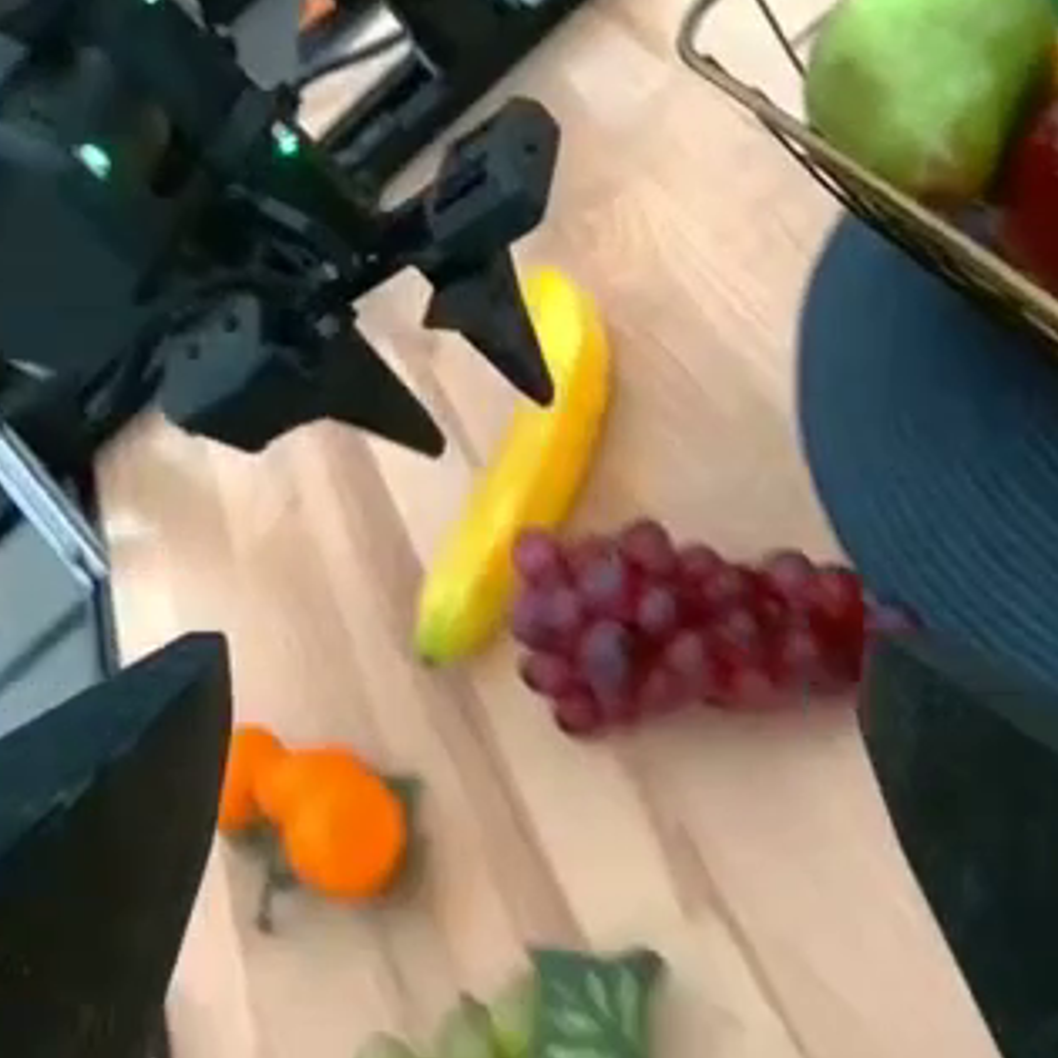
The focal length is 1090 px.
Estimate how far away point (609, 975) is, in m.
0.310
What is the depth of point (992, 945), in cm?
8.5
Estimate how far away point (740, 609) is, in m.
0.328
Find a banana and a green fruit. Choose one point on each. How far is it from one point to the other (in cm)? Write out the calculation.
Banana: at (525, 492), depth ≈ 42.4 cm
Green fruit: at (928, 72), depth ≈ 30.6 cm
Gap in the image plane ≈ 15.9 cm
Depth gap = 42.4 - 30.6 = 11.8 cm
Total distance = √(gap in the image plane² + depth gap²) = √(15.9² + 11.8²) = 19.8 cm
